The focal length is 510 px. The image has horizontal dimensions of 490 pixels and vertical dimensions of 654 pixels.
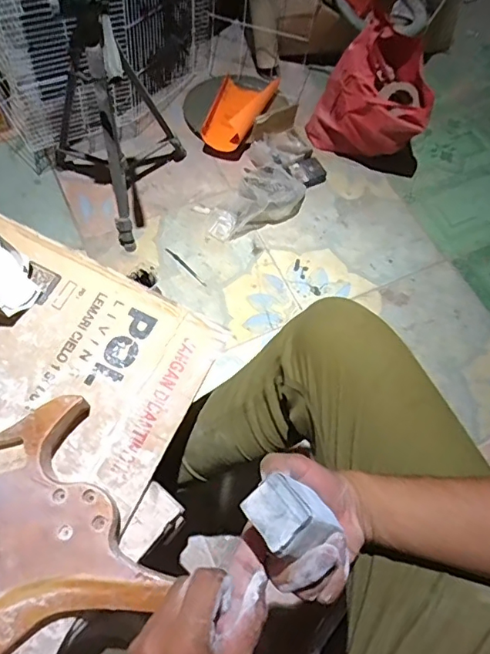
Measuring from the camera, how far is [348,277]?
3.937 ft

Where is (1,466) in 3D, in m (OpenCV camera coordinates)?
(-0.270, 0.154, 0.560)

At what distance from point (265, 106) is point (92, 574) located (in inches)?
49.42

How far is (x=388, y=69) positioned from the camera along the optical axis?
3.882ft

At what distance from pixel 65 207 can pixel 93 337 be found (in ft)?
2.31

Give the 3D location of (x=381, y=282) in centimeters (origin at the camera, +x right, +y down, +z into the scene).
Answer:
(32.4, -10.6, 121.0)

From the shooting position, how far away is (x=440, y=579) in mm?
443

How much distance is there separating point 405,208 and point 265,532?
1115 mm

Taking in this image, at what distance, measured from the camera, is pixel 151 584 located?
1.692 ft

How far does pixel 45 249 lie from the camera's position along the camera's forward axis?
2.234 feet

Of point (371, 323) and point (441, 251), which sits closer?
point (371, 323)

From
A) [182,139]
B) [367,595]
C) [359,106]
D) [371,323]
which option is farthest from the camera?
[182,139]

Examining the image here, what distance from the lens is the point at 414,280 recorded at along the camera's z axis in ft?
3.95

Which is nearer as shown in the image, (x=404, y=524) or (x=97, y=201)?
(x=404, y=524)

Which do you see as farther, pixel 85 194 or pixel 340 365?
pixel 85 194

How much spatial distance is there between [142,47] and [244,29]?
356 millimetres

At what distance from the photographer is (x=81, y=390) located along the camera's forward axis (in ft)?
2.05

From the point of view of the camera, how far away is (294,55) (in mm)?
1390

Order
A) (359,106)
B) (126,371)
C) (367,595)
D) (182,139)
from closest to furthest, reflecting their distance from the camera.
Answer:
(367,595) → (126,371) → (359,106) → (182,139)

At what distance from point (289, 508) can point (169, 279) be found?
0.89 metres

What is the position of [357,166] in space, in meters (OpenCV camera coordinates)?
(0.296, -0.423, 1.328)

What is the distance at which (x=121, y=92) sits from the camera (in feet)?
3.97

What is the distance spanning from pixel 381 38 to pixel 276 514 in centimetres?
112.4
